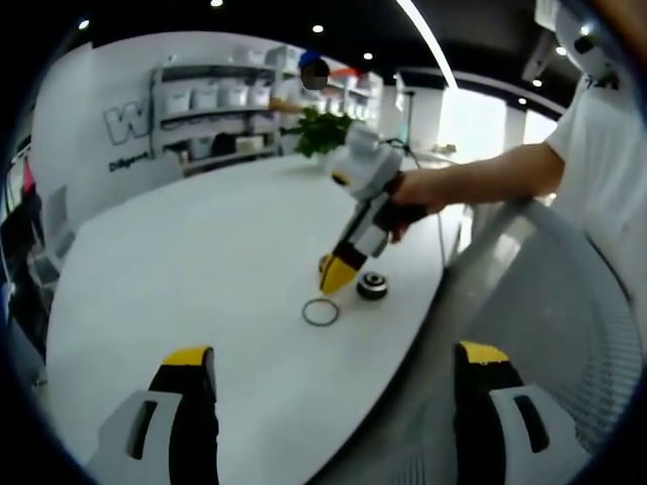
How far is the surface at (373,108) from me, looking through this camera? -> 379.1 centimetres
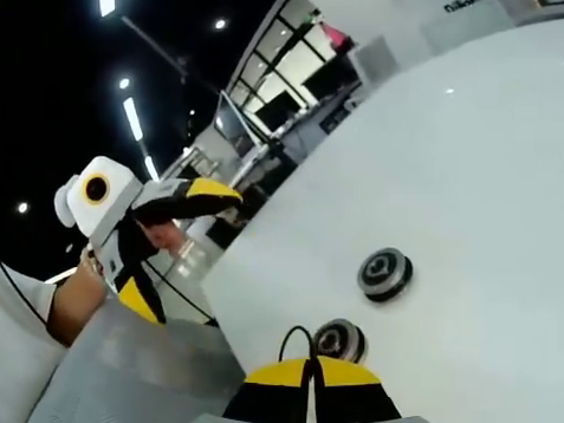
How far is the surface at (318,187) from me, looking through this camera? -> 49.3 centimetres
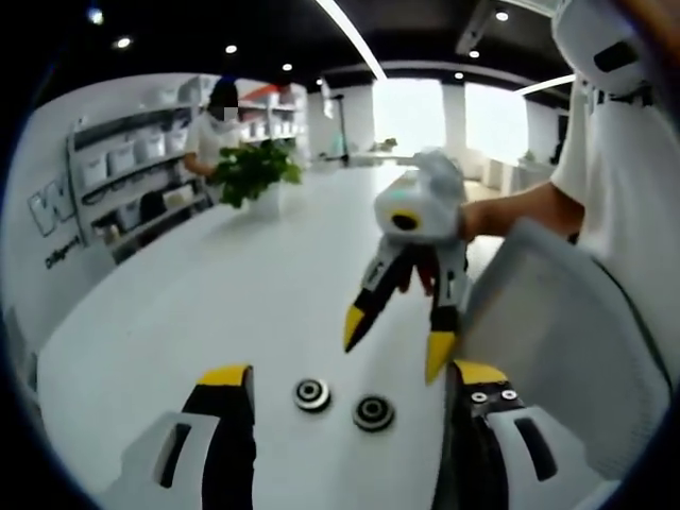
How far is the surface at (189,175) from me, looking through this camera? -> 219.8 centimetres
